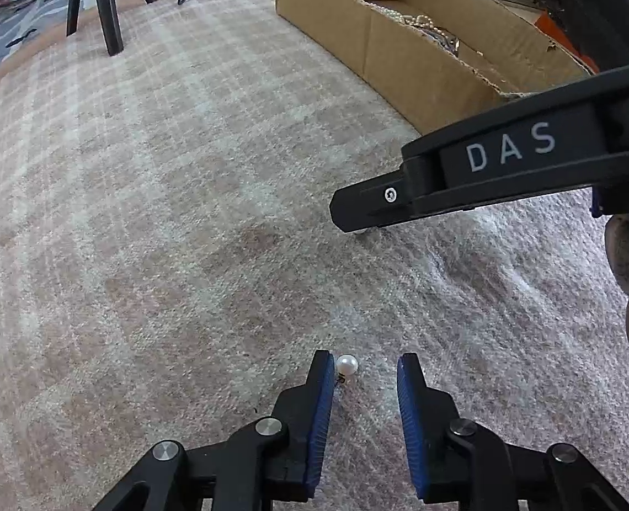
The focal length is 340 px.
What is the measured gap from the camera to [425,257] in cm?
16.0

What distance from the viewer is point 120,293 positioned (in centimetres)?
13.8

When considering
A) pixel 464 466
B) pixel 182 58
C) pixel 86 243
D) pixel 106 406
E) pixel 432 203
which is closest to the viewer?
pixel 464 466

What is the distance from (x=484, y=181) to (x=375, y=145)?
0.135 meters

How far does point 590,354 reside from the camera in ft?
0.465

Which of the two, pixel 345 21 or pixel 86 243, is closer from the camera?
pixel 86 243

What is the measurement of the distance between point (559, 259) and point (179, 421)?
0.219 metres

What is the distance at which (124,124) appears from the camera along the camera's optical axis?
0.188 metres

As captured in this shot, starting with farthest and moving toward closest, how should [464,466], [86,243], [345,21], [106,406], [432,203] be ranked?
[345,21] → [86,243] → [106,406] → [432,203] → [464,466]

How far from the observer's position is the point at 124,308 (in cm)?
13.5

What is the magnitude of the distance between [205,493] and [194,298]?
0.089m

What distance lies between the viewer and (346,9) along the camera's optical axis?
0.618 ft

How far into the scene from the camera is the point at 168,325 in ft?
0.438

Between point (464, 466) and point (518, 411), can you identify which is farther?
point (518, 411)

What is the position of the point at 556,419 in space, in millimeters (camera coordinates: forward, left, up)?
(124, -119, -82)

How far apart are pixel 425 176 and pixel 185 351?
0.112 m

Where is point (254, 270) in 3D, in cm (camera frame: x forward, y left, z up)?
(14.8, 2.6, -0.6)

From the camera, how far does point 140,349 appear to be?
12.8 cm

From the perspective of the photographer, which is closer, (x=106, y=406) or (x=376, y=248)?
(x=106, y=406)

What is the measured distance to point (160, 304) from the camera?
0.137 m

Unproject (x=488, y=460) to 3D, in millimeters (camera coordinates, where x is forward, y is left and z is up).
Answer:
(56, -36, -44)

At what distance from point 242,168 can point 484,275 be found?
138 millimetres

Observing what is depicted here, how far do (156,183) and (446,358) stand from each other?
0.553 ft
